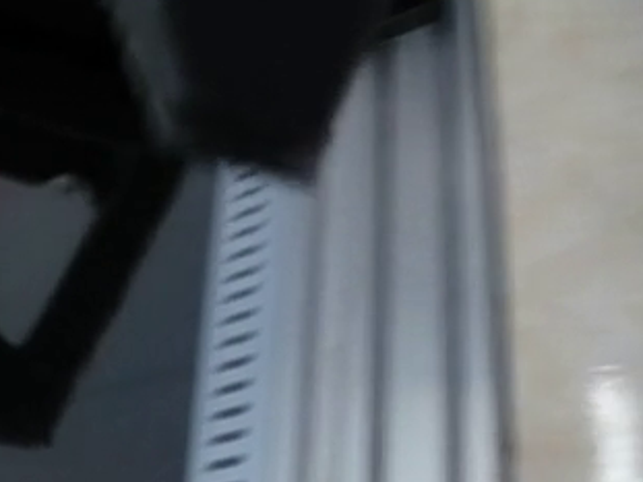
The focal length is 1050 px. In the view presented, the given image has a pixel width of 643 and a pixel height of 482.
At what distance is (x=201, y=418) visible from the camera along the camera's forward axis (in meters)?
0.416

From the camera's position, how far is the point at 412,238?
40.4 cm

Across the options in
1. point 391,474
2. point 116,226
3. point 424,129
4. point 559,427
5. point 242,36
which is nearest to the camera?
point 242,36

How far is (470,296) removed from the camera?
375 mm

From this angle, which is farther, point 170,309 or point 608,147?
point 170,309

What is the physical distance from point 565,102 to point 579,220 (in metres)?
0.054

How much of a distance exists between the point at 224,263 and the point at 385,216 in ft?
0.263

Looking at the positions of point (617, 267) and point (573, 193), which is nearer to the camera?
point (617, 267)

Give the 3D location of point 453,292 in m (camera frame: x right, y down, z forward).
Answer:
(0.048, 0.018, 0.380)

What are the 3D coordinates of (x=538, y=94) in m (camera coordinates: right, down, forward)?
(0.084, -0.057, 0.406)

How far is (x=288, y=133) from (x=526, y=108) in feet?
1.074

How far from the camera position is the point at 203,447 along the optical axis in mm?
408

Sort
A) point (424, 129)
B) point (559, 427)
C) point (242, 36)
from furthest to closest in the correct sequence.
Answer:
point (424, 129)
point (559, 427)
point (242, 36)

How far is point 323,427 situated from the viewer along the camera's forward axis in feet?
1.245

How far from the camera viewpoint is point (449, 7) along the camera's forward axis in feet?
1.513

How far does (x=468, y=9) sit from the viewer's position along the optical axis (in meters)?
0.453

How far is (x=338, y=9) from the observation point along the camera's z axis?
10.2cm

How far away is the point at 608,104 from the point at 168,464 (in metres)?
0.219

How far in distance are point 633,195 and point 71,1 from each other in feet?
0.774

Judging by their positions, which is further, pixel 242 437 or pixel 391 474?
pixel 242 437

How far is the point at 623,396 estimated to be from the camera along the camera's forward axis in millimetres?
322

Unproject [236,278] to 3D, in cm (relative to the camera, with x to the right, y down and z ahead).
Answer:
(-3.6, 1.6, 44.7)

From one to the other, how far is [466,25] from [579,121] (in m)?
0.083
